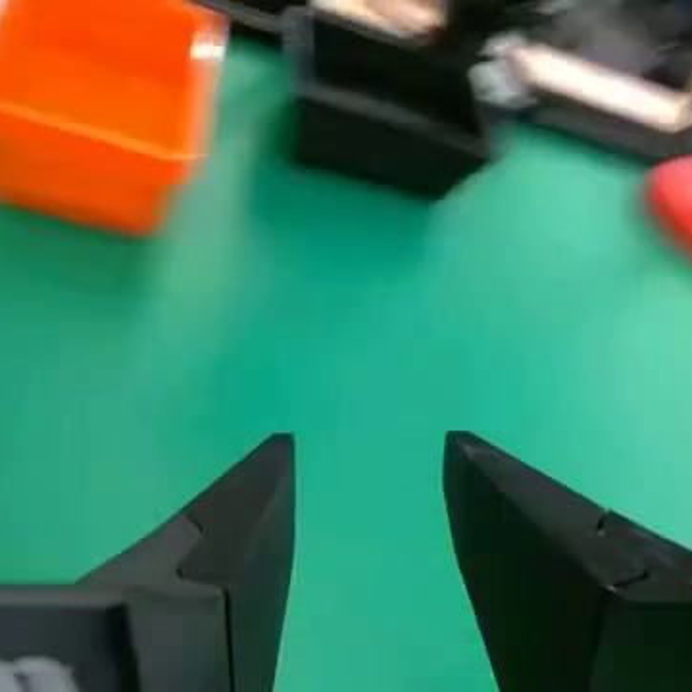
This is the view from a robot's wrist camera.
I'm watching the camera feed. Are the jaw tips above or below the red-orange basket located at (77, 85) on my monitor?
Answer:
Below.
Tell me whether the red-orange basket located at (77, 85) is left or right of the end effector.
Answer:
left
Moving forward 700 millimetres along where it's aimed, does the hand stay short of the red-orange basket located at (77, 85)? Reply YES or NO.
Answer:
NO.
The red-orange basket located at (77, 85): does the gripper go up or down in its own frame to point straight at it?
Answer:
Up.
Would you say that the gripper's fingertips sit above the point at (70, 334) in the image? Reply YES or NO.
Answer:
NO.
